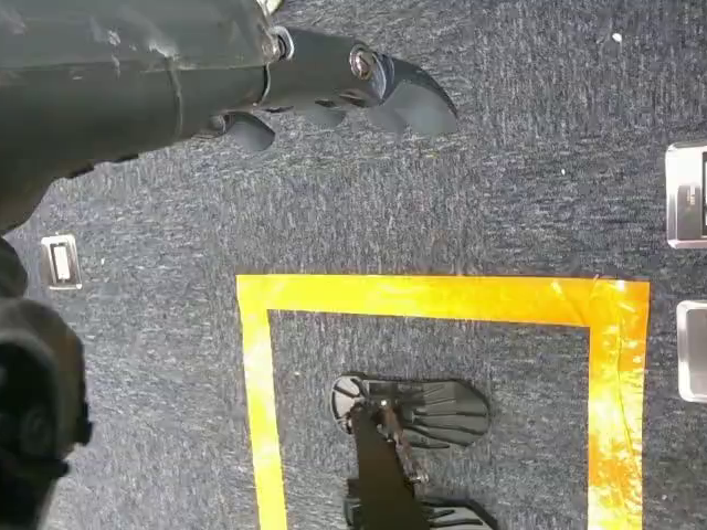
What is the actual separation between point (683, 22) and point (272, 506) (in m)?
0.90

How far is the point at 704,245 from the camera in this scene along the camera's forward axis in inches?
20.03

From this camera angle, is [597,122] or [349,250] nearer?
[597,122]

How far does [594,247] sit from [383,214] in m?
0.26

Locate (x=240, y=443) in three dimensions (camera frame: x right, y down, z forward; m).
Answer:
(-0.201, 0.317, 0.831)

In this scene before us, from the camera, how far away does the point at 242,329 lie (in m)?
0.79

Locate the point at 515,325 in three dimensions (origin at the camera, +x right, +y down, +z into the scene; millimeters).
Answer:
(204, 76, 602)

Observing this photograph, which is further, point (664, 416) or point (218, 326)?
point (218, 326)

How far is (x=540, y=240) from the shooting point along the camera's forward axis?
0.58 meters

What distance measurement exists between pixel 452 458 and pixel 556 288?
0.28 m

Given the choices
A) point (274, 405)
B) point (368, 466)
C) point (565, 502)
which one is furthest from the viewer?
point (274, 405)

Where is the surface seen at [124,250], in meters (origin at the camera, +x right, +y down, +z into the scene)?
(-0.432, -0.028, 0.877)

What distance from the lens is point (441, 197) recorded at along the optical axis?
24.43 inches

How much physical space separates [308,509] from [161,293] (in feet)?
1.50

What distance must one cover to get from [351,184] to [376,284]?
14.5 centimetres

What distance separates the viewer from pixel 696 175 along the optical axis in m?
0.50

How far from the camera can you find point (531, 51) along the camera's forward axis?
0.56 metres

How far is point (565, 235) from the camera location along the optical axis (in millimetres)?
565

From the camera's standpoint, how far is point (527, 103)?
22.20 inches

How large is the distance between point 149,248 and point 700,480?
2.849ft

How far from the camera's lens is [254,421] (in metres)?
0.81

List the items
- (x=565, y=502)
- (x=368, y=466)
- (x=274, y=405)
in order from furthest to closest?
(x=274, y=405)
(x=565, y=502)
(x=368, y=466)

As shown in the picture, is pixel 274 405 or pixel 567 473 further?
pixel 274 405
